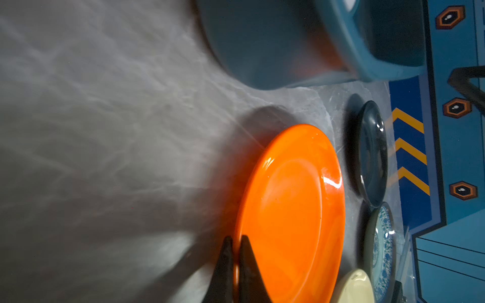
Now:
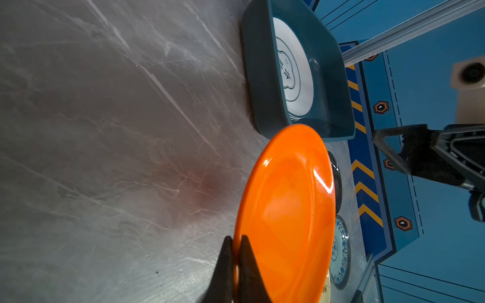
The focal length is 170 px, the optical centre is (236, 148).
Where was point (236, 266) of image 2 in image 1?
on the gripper
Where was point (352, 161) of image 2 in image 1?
[393, 110]
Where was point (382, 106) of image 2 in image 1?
[452, 15]
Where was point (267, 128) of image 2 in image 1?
[240, 54]
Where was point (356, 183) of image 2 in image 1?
[396, 139]
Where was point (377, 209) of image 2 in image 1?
[423, 173]
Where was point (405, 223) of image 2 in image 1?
[466, 190]
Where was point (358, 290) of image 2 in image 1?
[396, 280]
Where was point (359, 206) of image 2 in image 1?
[398, 167]
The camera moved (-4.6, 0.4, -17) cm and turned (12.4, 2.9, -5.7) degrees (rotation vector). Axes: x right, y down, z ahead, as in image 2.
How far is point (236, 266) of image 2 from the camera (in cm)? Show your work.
Same point in image 1: it moves with the camera, so can't triangulate
Depth by eye ≈ 7.3 cm
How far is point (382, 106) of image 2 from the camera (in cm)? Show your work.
Same point in image 1: (452, 15)
Lens distortion: small, but non-square pixels can throw off triangulation
Depth by eye ≈ 63.3 cm
